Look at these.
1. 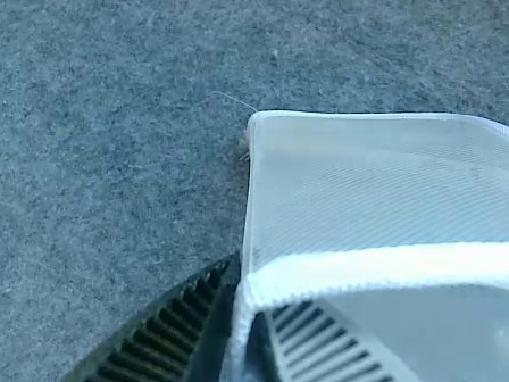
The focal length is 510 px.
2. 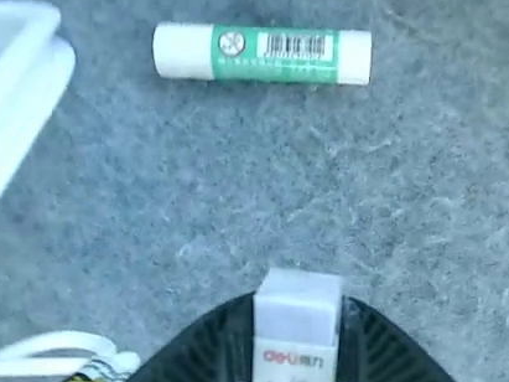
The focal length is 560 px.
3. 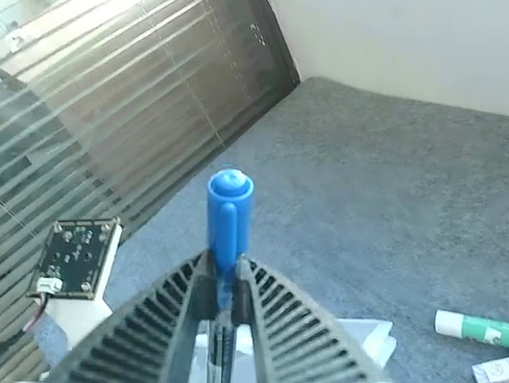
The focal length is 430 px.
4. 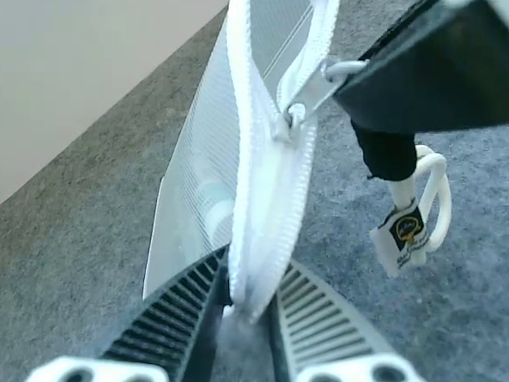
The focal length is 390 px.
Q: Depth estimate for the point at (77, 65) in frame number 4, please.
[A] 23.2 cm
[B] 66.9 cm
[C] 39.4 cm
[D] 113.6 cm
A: [C] 39.4 cm
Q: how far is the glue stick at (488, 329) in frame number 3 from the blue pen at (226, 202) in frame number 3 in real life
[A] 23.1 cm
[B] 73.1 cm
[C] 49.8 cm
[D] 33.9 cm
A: [D] 33.9 cm
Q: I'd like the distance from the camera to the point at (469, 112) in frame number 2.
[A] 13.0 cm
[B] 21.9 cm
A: [B] 21.9 cm
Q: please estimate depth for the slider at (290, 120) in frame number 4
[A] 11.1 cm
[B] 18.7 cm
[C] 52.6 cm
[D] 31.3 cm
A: [A] 11.1 cm
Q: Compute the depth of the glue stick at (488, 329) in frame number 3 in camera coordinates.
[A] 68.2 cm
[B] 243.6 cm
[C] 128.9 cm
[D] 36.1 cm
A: [D] 36.1 cm
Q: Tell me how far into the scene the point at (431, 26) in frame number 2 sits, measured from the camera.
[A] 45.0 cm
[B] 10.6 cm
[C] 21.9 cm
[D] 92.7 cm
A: [C] 21.9 cm
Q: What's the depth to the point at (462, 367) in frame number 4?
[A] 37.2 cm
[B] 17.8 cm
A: [B] 17.8 cm
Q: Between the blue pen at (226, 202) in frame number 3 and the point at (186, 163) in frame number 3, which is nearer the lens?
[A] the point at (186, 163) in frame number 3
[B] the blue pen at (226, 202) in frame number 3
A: [B] the blue pen at (226, 202) in frame number 3
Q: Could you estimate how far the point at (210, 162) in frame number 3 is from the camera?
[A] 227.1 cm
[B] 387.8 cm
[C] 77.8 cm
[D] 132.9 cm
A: [C] 77.8 cm
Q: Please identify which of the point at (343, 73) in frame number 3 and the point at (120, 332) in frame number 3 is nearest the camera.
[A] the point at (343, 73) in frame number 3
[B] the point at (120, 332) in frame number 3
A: [B] the point at (120, 332) in frame number 3
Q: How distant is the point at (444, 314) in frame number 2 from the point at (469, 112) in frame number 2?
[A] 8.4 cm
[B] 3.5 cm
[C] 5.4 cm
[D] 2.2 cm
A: [A] 8.4 cm
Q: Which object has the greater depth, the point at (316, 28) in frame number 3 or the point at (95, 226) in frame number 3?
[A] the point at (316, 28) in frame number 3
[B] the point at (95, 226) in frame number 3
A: [A] the point at (316, 28) in frame number 3
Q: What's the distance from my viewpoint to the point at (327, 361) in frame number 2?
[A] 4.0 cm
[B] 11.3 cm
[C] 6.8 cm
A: [B] 11.3 cm
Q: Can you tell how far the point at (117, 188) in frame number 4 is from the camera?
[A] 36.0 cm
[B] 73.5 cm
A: [A] 36.0 cm
